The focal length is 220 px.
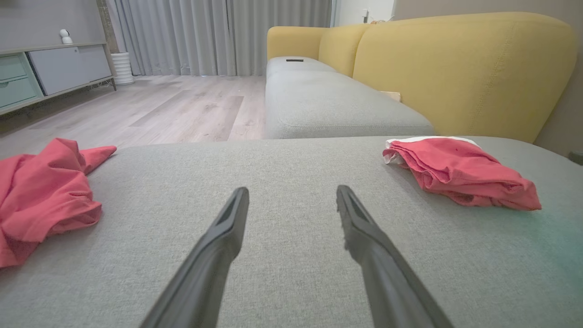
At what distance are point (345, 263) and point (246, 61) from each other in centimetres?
386.8

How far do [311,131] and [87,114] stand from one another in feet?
6.853

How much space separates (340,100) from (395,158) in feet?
1.683

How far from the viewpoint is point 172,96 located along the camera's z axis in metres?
2.309

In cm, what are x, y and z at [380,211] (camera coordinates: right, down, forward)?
(11.3, 4.8, 27.9)

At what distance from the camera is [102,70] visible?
2275 mm

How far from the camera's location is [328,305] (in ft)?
0.630

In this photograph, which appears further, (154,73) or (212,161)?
(154,73)

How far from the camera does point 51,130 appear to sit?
4.800ft

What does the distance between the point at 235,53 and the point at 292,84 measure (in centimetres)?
291.1

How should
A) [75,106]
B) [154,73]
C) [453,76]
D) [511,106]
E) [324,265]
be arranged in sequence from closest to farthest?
[324,265]
[511,106]
[453,76]
[75,106]
[154,73]

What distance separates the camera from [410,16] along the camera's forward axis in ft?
4.724

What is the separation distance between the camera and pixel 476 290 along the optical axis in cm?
20.4

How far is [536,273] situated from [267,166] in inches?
14.02

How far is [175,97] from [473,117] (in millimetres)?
2466

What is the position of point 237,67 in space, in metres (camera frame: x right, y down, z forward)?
(-0.858, -1.707, 3.544)

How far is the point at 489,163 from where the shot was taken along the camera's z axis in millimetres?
321

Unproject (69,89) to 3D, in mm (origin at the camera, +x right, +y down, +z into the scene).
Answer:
(-1937, -733, 1840)

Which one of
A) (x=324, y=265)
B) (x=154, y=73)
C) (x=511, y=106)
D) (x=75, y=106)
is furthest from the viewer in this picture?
(x=154, y=73)

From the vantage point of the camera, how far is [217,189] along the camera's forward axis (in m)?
0.313

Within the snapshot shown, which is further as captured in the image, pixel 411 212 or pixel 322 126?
pixel 322 126

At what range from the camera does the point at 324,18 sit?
130.08 inches

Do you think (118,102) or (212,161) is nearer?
(212,161)
